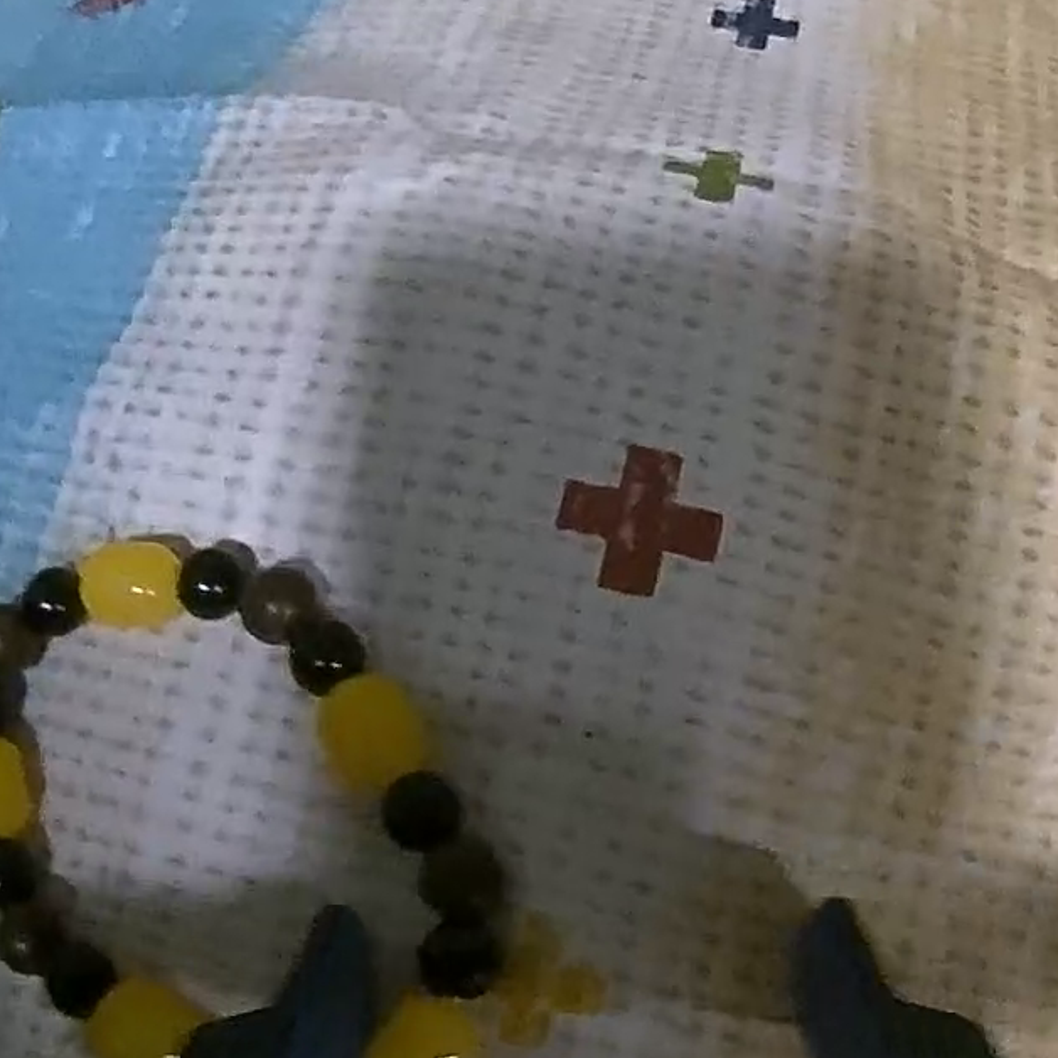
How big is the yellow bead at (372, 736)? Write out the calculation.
Actual span ≈ 1.3 cm
Edges: (342, 683), (397, 778)
Span in pixels = √((397 − 342)² + (778 − 683)²) = 110 px
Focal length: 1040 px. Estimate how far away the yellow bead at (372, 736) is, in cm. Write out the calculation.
Distance = focal length × actual span / span in pixels = 1040 × 1.3 / 110 = 12.3 cm
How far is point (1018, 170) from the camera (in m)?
0.152
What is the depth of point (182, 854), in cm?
11.9
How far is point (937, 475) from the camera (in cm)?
13.3
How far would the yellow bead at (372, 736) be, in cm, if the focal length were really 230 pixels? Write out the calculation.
Distance = focal length × actual span / span in pixels = 230 × 1.3 / 110 = 2.7 cm
